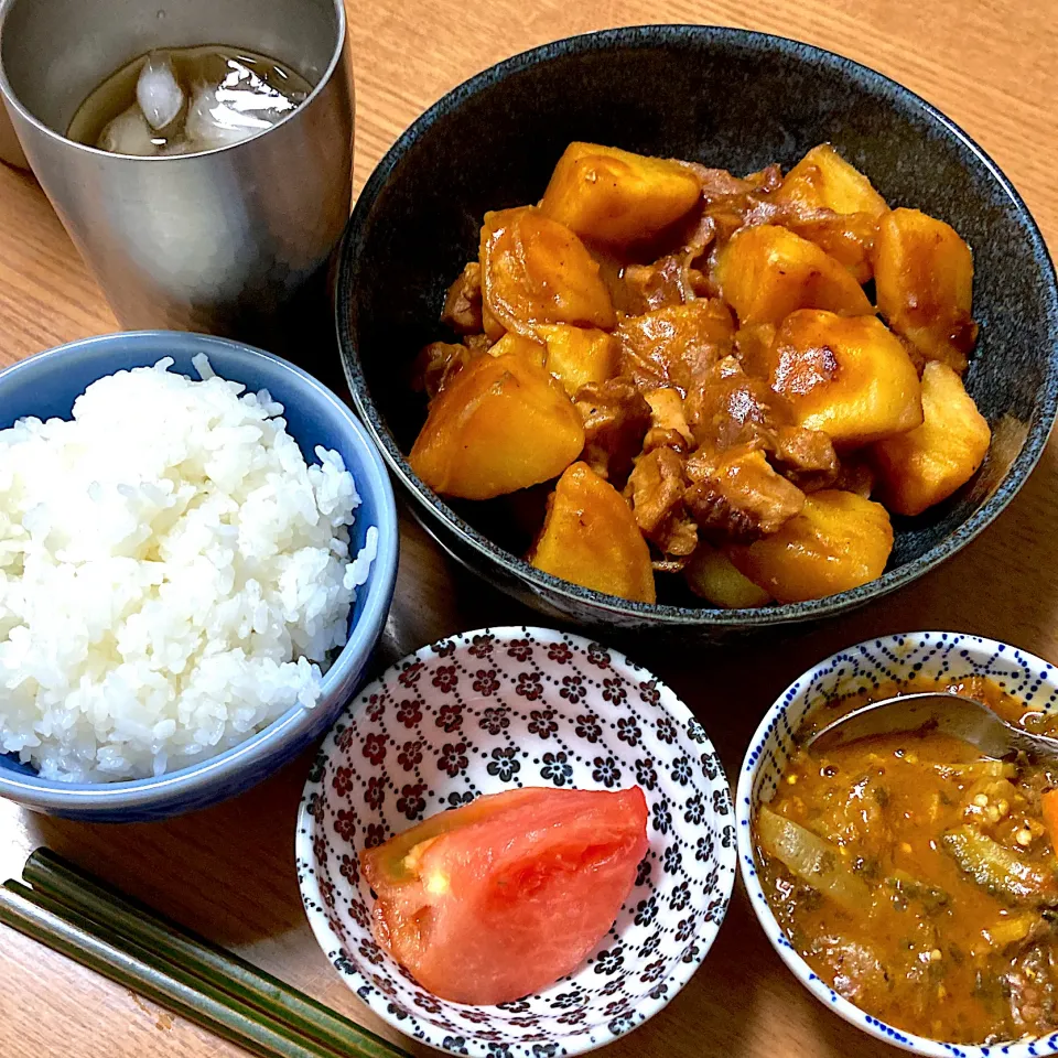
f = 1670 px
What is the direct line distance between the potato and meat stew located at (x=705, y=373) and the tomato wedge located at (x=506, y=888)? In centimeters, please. 15.4 centimeters.
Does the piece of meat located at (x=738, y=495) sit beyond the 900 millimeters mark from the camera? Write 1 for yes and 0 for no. 0
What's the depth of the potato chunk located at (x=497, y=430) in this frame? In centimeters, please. 44.4 centimeters.
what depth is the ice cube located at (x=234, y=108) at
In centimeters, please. 46.9 centimeters.
